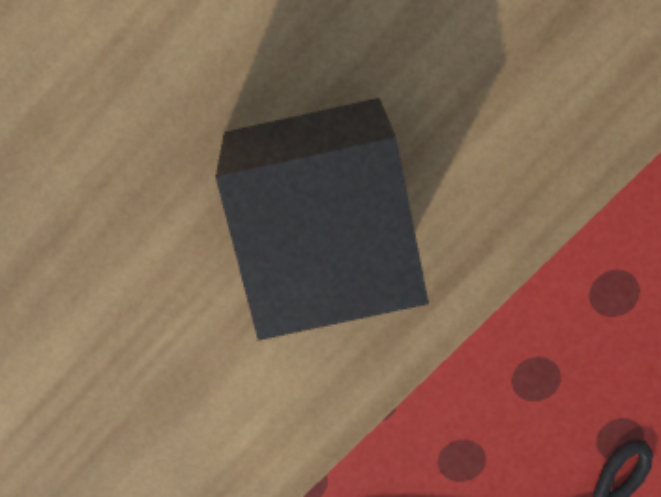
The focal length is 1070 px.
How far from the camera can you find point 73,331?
10.79 inches

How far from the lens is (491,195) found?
0.876ft

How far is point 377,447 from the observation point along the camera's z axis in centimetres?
29.0

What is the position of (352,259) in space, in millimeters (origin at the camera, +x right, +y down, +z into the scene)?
(5, 2, 230)

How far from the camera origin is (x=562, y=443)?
293mm

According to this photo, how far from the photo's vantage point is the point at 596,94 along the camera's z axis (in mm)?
259

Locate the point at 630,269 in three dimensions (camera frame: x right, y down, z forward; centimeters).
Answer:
(7.7, 0.5, 27.6)

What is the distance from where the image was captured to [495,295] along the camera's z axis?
0.906 feet

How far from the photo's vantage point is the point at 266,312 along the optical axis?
233mm

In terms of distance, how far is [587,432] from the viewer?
29.2 cm

